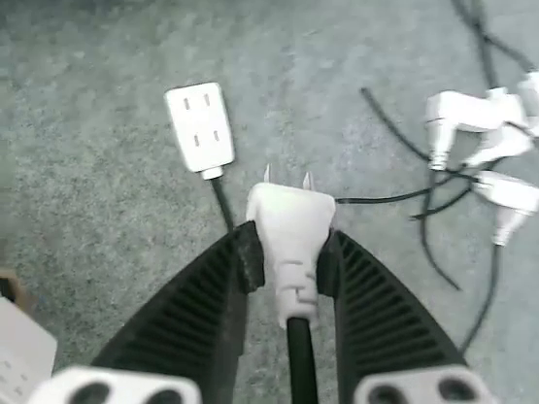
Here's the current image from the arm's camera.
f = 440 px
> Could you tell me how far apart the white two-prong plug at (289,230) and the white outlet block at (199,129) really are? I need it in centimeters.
about 15 centimeters
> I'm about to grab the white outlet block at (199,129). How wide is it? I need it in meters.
about 0.03 meters
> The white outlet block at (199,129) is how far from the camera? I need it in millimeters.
about 257 millimeters
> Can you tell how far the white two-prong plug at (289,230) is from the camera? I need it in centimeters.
about 13 centimeters
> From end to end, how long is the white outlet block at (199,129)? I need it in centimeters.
about 5 centimeters
